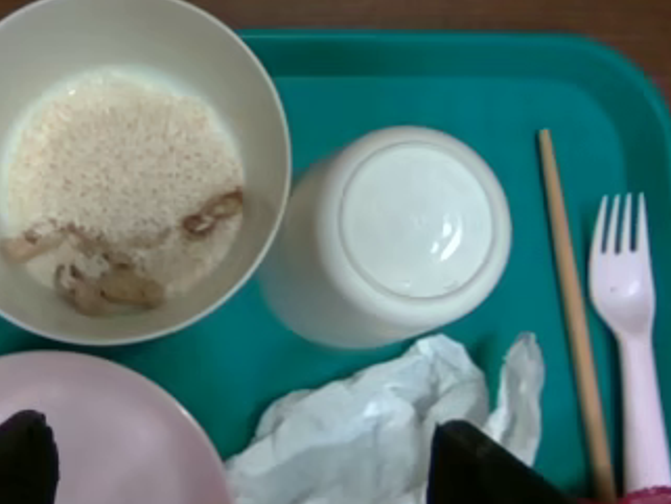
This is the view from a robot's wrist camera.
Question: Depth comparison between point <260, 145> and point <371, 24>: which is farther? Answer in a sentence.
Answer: Point <371, 24> lies farther out.

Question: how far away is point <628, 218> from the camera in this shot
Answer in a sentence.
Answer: I'd say 292 mm.

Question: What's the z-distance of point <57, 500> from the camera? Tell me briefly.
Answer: 228 mm, roughly.

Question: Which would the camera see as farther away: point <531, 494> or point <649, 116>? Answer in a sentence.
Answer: I think point <649, 116>.

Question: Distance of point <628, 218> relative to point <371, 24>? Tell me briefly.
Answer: Somewhere around 132 mm.

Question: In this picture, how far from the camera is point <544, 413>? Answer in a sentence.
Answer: I'd say 283 mm.

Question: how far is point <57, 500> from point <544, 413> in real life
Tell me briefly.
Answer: 186 mm

